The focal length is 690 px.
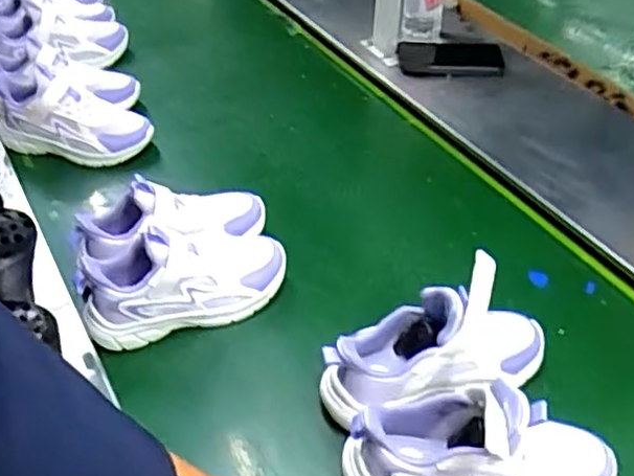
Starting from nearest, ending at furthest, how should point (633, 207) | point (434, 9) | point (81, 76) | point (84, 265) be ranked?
1. point (84, 265)
2. point (633, 207)
3. point (81, 76)
4. point (434, 9)

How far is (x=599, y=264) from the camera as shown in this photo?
0.825 metres

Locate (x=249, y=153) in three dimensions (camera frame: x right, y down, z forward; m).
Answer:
(-0.102, -0.128, 1.028)

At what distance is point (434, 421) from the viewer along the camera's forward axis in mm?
635

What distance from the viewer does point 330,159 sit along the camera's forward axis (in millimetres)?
1014

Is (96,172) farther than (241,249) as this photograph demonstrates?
Yes

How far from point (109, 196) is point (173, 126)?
186mm

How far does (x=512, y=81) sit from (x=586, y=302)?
0.420 m

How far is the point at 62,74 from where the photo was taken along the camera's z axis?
101.4cm

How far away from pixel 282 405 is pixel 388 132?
0.478m

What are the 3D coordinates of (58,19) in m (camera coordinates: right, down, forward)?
(-0.441, -0.372, 1.130)

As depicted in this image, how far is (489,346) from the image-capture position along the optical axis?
2.256 ft

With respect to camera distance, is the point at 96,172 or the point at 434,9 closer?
the point at 96,172

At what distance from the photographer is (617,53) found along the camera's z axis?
2.332 metres

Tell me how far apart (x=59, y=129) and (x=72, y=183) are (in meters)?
0.080

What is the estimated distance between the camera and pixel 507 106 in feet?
3.477

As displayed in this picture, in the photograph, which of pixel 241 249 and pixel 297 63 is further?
pixel 297 63

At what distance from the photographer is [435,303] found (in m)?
0.668

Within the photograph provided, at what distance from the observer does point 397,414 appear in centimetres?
63.4

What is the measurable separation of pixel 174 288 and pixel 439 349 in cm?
28.0

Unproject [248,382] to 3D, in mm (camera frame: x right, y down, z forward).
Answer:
(-74, 155, 744)

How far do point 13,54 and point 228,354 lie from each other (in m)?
0.644

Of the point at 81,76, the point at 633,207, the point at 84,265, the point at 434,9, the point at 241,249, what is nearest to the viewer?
the point at 84,265
